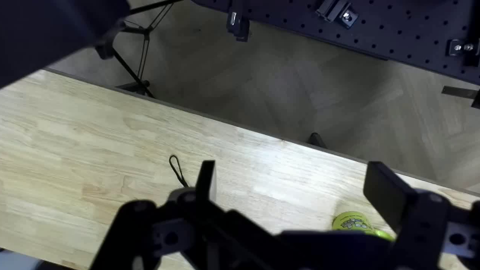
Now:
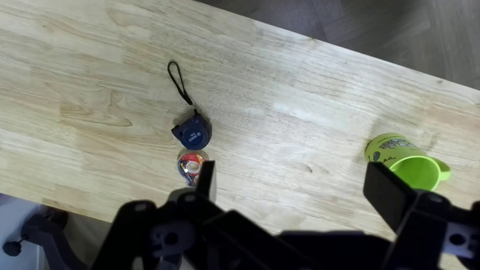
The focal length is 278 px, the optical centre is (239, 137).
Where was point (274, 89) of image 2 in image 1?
[254, 176]
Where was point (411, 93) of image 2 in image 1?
hidden
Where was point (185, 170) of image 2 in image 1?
hidden
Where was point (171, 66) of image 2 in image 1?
[172, 158]
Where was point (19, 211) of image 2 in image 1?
[33, 257]
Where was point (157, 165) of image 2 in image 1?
hidden
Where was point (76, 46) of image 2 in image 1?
[98, 143]
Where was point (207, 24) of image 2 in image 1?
[200, 129]
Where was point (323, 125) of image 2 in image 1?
[295, 204]
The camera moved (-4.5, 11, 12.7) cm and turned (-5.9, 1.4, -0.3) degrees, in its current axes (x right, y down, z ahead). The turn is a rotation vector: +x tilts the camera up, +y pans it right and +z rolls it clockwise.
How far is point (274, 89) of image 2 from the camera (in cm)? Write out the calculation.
Match in image 1: (254, 176)
Lens distortion: small
With the camera's turn undone = (254, 176) rotated by (5.9, -1.4, 0.3) degrees = (247, 147)
Shift in y = 147 - 89 = 58 px
Pixels from centre = 147 - 137 = 10 px
Depth = (focal length · move down - pixels from centre · move ahead) / shift = (278 · 11 - 10 · 12.7) / 58 = (3058 - 127) / 58 = 2931 / 58 = 50.5 cm
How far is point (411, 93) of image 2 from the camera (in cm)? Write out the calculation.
Match in image 1: hidden, so can't triangulate
Depth ≈ 48.8 cm
